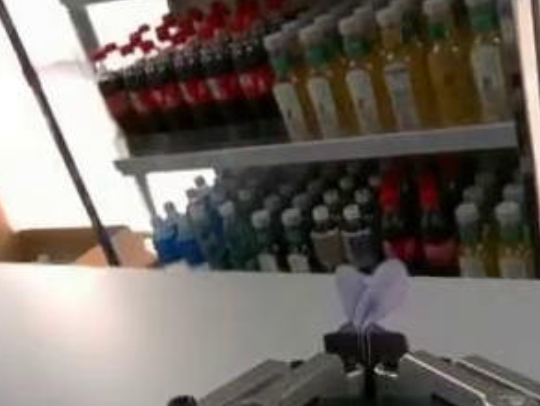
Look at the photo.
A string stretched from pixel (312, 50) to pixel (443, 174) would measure 317mm.
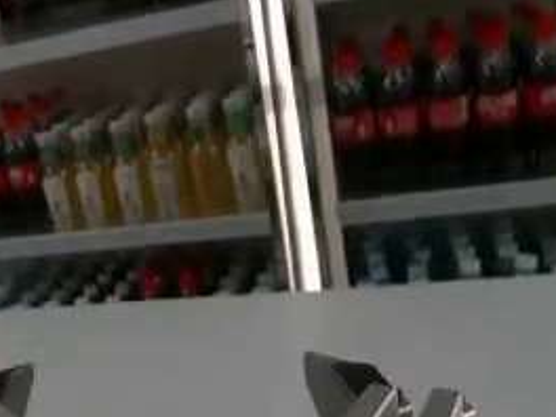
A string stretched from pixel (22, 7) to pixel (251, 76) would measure 484mm.
